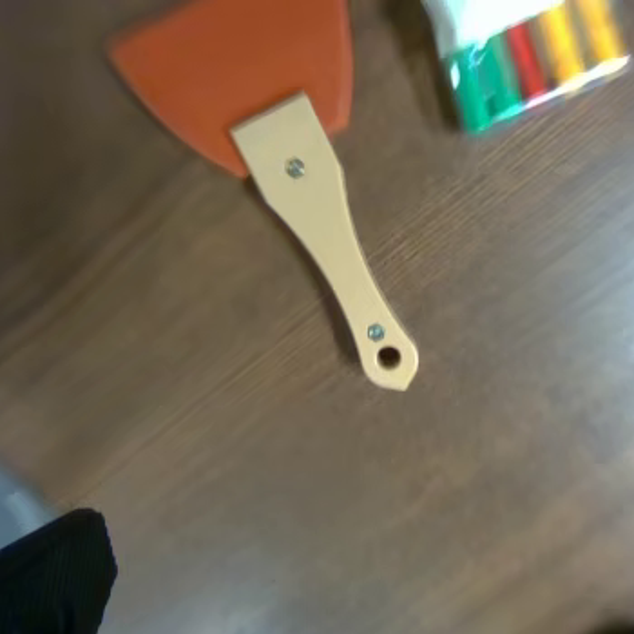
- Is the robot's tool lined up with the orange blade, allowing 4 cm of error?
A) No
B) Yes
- A)
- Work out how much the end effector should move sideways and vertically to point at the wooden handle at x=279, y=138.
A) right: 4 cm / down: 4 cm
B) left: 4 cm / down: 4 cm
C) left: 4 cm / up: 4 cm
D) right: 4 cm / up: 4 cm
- C)
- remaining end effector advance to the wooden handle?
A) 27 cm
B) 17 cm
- B)
